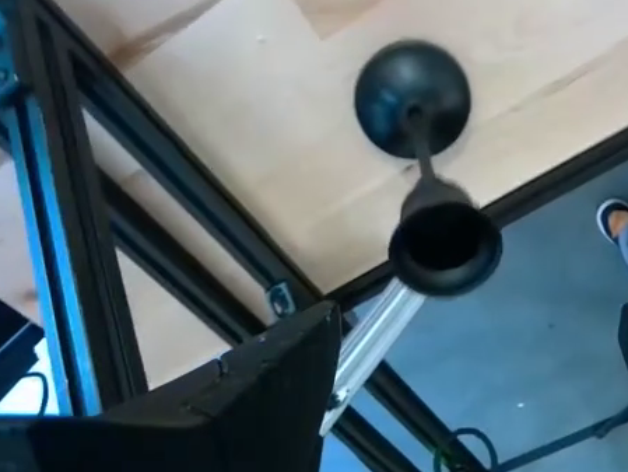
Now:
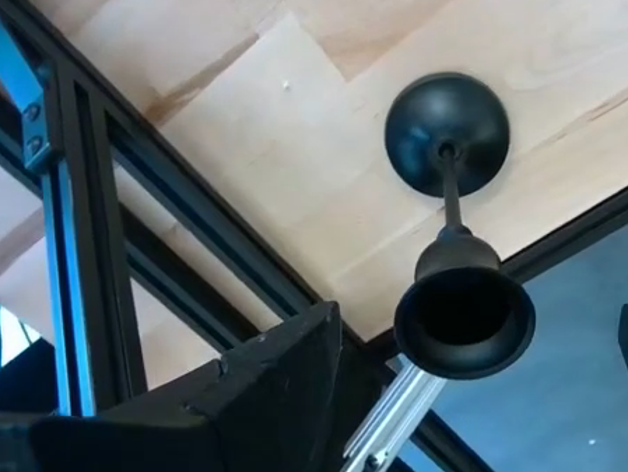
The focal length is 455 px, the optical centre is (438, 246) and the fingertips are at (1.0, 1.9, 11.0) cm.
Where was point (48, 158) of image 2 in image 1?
[15, 93]
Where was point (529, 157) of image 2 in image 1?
[486, 126]
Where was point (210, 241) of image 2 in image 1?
[177, 191]
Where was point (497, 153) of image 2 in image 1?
[458, 120]
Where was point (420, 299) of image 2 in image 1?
[407, 232]
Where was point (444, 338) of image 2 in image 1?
[426, 264]
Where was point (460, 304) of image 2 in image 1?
[441, 235]
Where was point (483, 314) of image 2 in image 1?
[457, 245]
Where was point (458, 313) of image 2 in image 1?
[439, 242]
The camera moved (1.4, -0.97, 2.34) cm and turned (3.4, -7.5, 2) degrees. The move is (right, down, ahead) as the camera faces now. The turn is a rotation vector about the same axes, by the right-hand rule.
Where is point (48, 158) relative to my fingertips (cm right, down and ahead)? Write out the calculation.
Match in image 1: (15, 93)
Lens distortion: small
With the camera's turn undone = (15, 93) rotated by (-3.4, 7.5, -2) degrees = (116, 148)
Shift in x = 116 - 48 = 68 px
Pixels from centre = 116 - 438 = -322 px
Depth = (focal length * move right - pixels from centre * move ahead) / shift = (455 * 1.4 - (-322) * 2.34) / 68 = (637 - (-753.48)) / 68 = 1390.48 / 68 = 20.4 cm
Right of the camera ≈ -17.8 cm
Down from the camera ≈ -4.0 cm
Offset = (right, down, depth) - fingertips = (-17.8, -4.0, 20.4) - (1.0, 1.9, 11.0) = (-18.8, -5.9, 9.4) cm
If I closed now, would that point be between the fingertips? no
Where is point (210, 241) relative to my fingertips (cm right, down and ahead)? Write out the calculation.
Match in image 1: (177, 191)
Lens distortion: small
With the camera's turn undone = (177, 191) rotated by (-3.4, 7.5, -2) degrees = (251, 228)
Shift in x = 251 - 210 = 41 px
Pixels from centre = 251 - 438 = -187 px
Depth = (focal length * move right - pixels from centre * move ahead) / shift = (455 * 1.4 - (-187) * 2.34) / 41 = (637 - (-437.58)) / 41 = 1074.58 / 41 = 26.2 cm
Right of the camera = (x - centre x) * depth / focal length = (210 - 438) * 26.2 / 455 = -13.1 cm
Down from the camera = (y - centre y) * depth / focal length = (241 - 246) * 26.2 / 455 = -0.3 cm
Offset = (right, down, depth) - fingertips = (-13.1, -0.3, 26.2) - (1.0, 1.9, 11.0) = (-14.1, -2.2, 15.2) cm
If I closed now, would that point be between the fingertips? no
